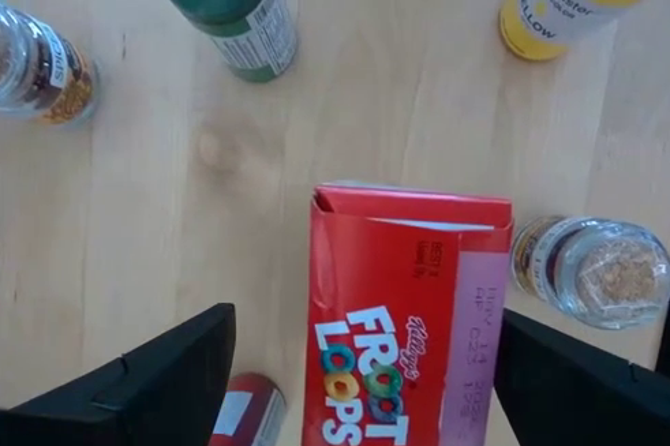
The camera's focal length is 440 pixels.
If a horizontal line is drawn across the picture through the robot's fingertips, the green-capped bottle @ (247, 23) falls above it.
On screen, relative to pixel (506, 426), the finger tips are higher.
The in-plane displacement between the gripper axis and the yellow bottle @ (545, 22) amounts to 7.5 centimeters right and 7.9 centimeters up.
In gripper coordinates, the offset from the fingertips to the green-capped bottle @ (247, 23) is 3.2 centimeters left, 7.4 centimeters up and 5.9 centimeters forward.
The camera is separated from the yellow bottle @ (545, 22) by 16.4 centimeters.
